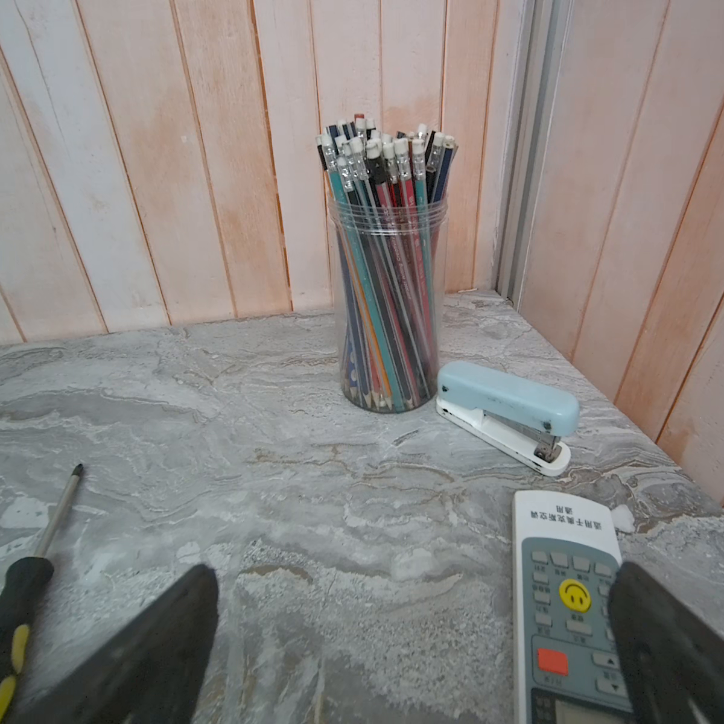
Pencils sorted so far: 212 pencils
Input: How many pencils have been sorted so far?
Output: 212 pencils
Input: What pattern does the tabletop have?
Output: Grey marble-like swirls
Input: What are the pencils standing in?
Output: A clear plastic container
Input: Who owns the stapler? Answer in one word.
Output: Unknown
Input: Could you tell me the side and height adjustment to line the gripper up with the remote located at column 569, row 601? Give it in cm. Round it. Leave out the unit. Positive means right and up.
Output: (8, -10)
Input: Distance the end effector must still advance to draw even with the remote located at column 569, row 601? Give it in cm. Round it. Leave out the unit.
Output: 6
